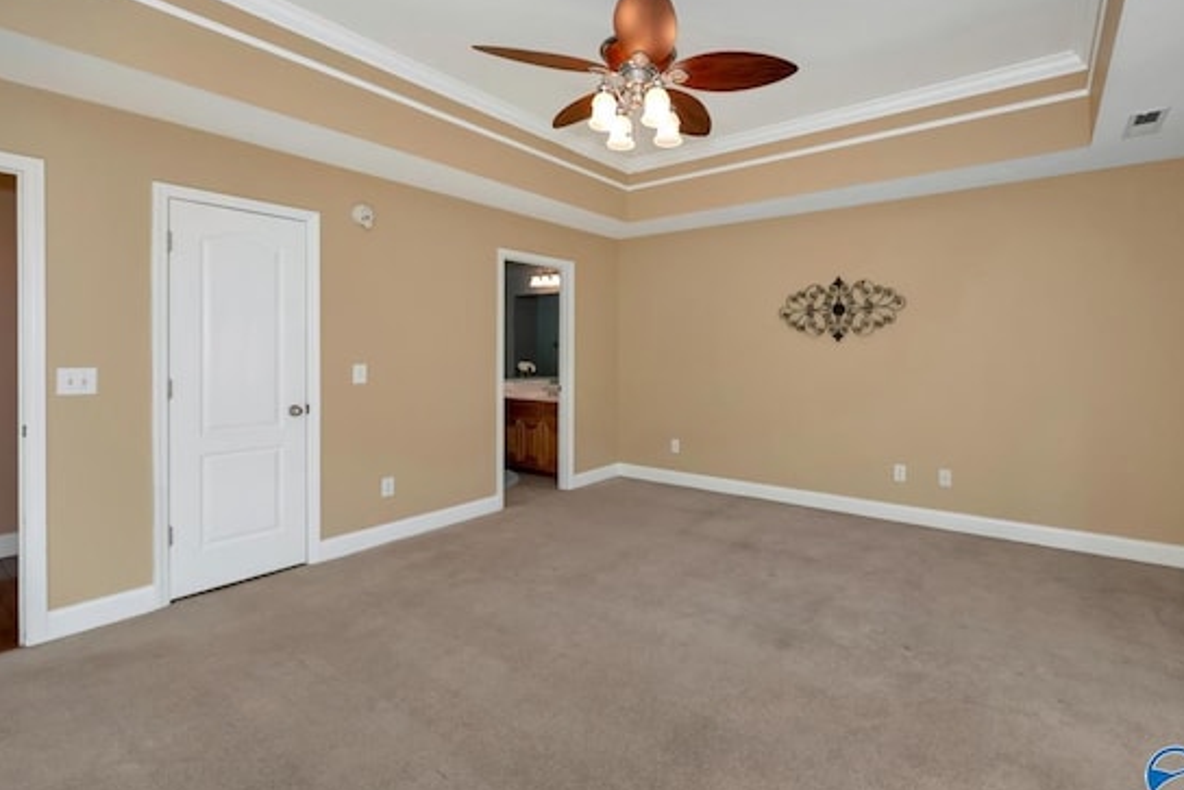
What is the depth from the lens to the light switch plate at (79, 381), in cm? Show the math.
Opposite edges: (55, 381), (98, 381)
True size parallel to the image plane: about 19.7 cm
Apparent size = 98 - 55 = 43 px
Focal length: about 570 px
Distance from the camera = focal length * true size / apparent size = 570 * 19.7 / 43 = 261.1 cm
